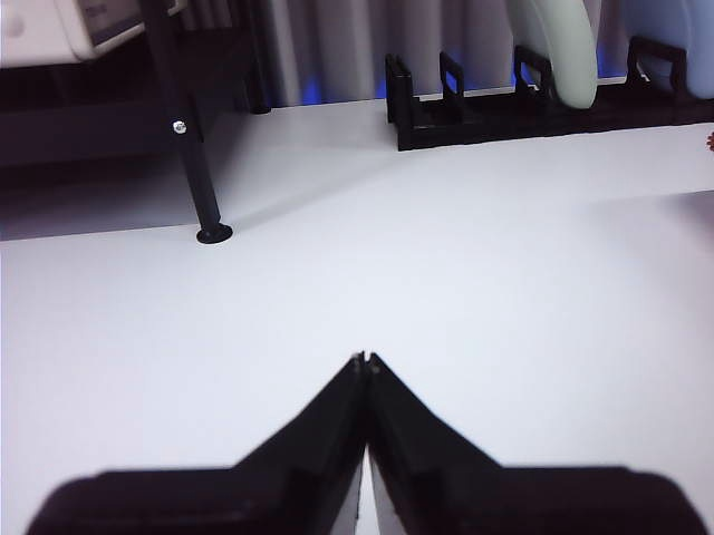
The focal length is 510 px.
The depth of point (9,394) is 28 centimetres.
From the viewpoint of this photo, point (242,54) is 56 centimetres away.
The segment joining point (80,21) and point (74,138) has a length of 8 centimetres.
